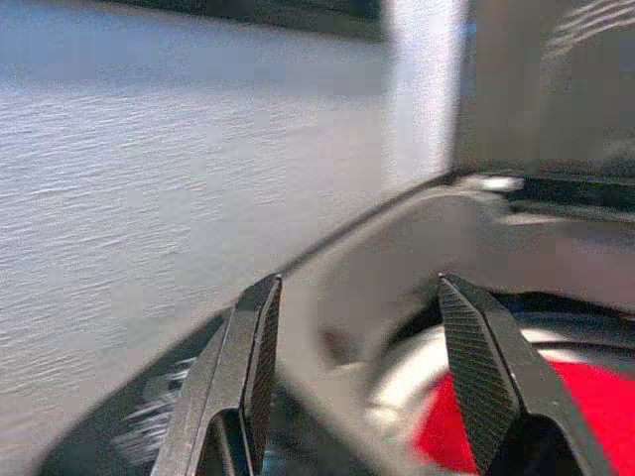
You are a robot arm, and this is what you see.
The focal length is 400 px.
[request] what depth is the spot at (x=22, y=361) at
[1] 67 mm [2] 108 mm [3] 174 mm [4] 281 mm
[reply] [4]
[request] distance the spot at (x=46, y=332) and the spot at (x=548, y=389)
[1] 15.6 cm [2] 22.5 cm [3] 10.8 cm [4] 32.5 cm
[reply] [4]
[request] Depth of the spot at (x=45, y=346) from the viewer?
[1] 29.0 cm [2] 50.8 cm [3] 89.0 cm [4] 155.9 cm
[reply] [1]
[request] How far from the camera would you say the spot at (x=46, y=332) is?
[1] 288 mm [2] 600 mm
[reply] [1]
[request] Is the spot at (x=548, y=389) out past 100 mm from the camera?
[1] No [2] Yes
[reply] [1]
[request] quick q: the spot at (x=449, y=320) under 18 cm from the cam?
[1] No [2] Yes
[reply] [2]
